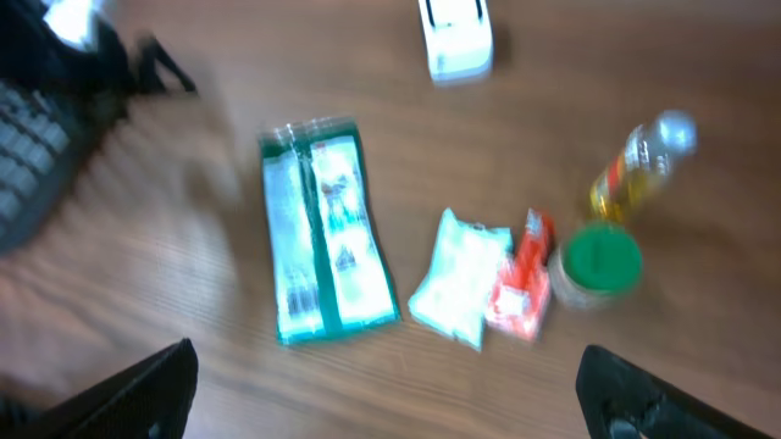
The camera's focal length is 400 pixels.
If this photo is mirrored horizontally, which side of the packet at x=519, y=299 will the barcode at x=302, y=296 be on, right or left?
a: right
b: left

a: right

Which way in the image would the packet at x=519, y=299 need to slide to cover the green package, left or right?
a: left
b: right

a: left

